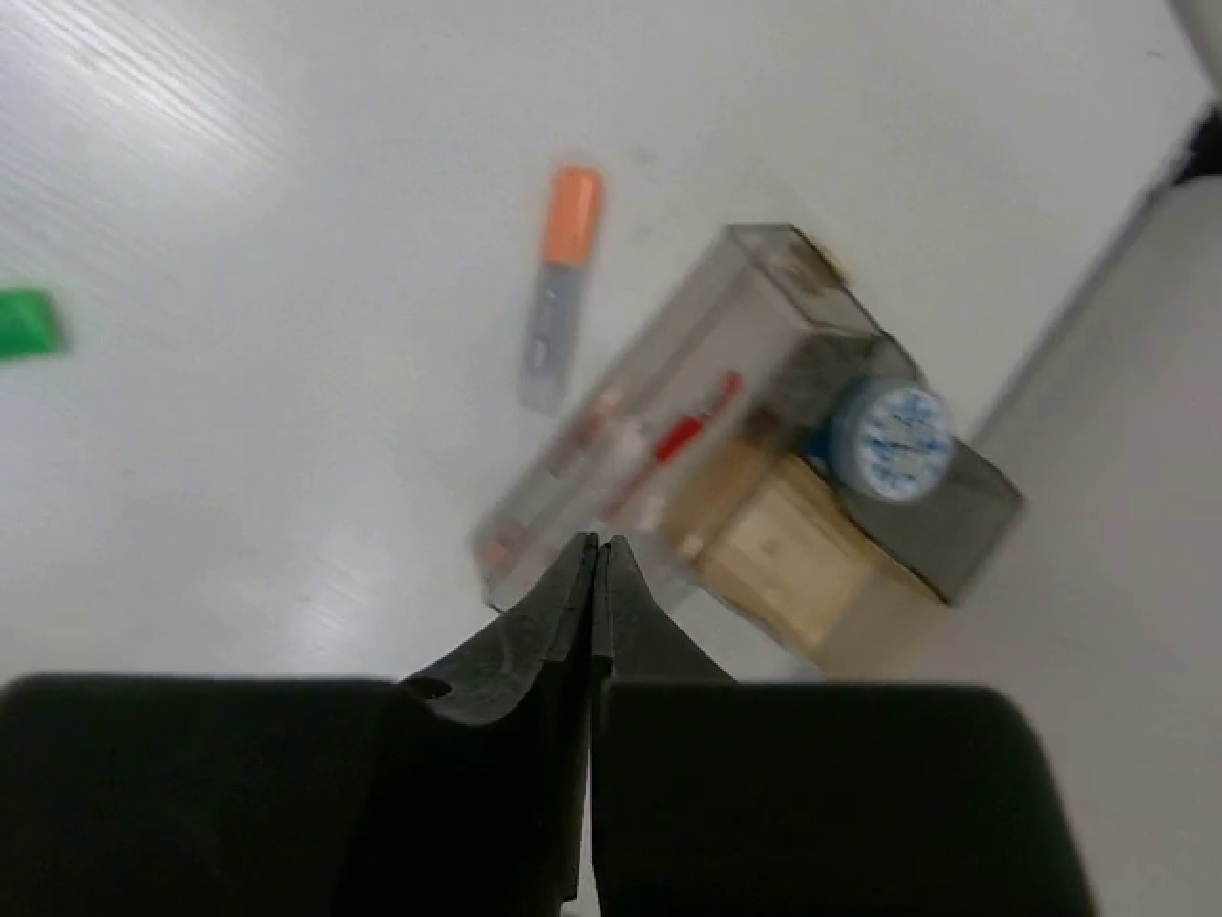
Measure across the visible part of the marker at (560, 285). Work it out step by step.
Physical span ~ 12.1 cm
Edges: (539, 409), (581, 168)
Span in pixels = sqrt((581 - 539)**2 + (409 - 168)**2) = 245 px
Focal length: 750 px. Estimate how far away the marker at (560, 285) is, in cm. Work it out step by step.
Depth = focal length * physical span / span in pixels = 750 * 12.1 / 245 = 37.0 cm
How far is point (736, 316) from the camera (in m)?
0.419
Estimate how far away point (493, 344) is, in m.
0.376
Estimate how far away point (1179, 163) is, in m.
0.528
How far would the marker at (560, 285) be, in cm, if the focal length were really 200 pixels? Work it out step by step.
Depth = focal length * physical span / span in pixels = 200 * 12.1 / 245 = 9.9 cm
